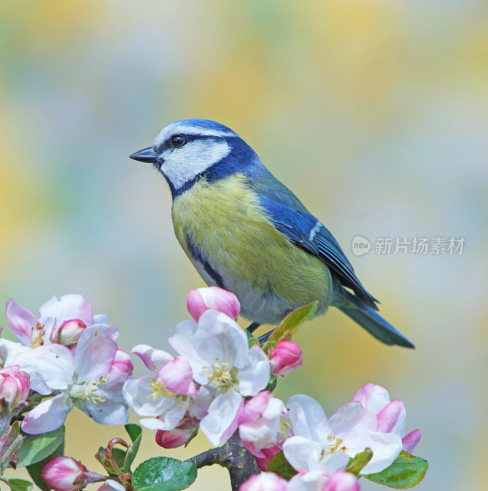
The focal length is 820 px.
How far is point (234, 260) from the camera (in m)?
0.386
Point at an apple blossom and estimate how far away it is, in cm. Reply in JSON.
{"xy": [221, 368], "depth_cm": 26.2}
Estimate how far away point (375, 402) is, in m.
0.277
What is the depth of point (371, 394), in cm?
27.8
